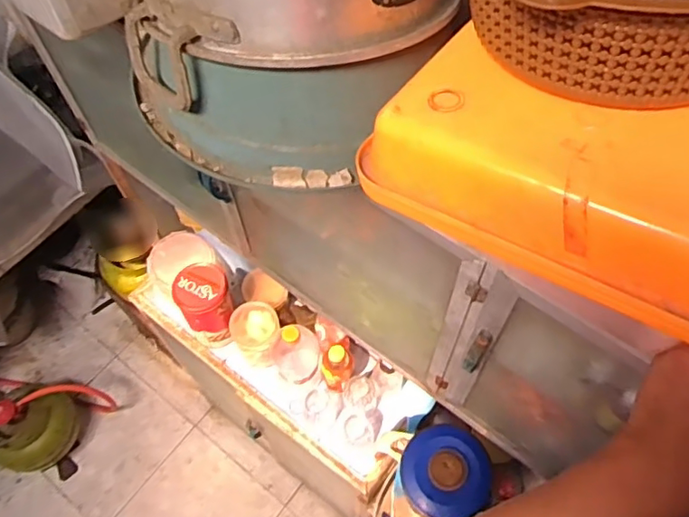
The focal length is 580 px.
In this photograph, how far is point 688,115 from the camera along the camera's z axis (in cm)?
32.9

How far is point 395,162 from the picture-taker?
0.363 metres

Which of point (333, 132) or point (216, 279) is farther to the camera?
point (216, 279)

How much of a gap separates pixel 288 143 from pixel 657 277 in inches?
10.24

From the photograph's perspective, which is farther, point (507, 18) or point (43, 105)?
point (43, 105)

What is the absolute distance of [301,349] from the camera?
1.178 metres

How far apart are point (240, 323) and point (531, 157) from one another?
34.63 inches

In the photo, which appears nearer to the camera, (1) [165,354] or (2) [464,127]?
(2) [464,127]

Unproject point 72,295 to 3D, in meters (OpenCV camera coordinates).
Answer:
(-1.062, 0.142, 2.319)

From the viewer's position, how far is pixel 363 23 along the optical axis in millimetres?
382

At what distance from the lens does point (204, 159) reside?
1.517 ft

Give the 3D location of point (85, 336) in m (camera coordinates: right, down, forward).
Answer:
(-0.950, 0.283, 2.184)

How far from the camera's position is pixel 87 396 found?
1.985 meters

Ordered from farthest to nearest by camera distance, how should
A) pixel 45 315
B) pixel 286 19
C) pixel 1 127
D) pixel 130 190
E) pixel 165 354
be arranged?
pixel 45 315 > pixel 165 354 > pixel 1 127 > pixel 130 190 > pixel 286 19

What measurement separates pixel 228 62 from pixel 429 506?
72.9cm

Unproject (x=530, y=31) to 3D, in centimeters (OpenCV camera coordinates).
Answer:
(10.4, -12.7, 31.7)

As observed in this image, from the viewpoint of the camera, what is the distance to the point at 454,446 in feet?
2.994

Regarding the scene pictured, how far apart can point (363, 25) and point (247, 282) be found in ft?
2.904

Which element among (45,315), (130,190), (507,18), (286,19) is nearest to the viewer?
(507,18)

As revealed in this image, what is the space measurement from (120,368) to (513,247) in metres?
2.040

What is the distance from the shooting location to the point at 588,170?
307 millimetres

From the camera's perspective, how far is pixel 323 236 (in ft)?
2.027

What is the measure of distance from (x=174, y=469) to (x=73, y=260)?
0.866 metres
